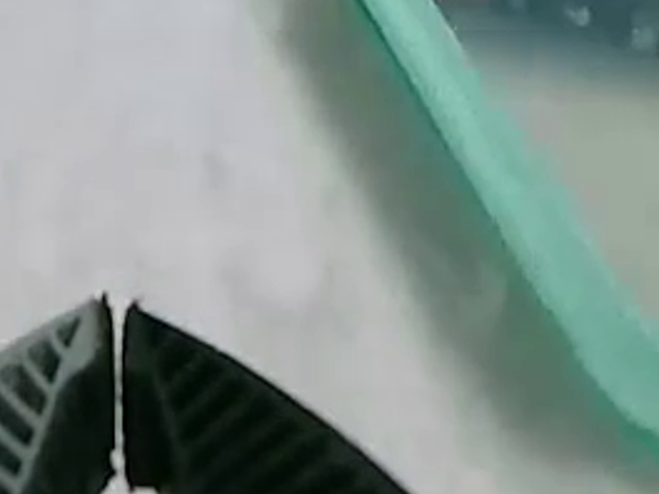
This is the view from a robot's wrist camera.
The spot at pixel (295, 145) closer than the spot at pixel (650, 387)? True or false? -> False
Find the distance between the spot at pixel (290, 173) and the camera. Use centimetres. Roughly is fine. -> Roughly 21cm
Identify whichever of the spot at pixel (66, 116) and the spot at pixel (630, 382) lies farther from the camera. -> The spot at pixel (66, 116)
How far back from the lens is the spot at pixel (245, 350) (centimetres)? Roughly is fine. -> Roughly 20cm
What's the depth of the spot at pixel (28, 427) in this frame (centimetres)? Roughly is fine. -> Roughly 11cm
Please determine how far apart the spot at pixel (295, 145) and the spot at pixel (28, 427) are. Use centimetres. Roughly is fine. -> Roughly 11cm
